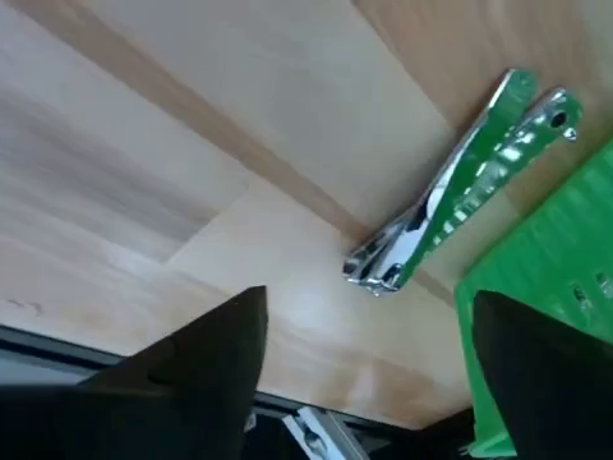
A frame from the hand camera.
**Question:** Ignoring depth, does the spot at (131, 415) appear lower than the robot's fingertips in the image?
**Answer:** Yes

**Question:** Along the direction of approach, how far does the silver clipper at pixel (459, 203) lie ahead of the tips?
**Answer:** Approx. 15 millimetres

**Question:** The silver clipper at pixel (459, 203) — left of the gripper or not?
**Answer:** No

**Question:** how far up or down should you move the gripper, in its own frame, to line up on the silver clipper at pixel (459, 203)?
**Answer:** Up 23 millimetres

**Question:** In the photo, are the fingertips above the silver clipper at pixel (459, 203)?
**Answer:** No

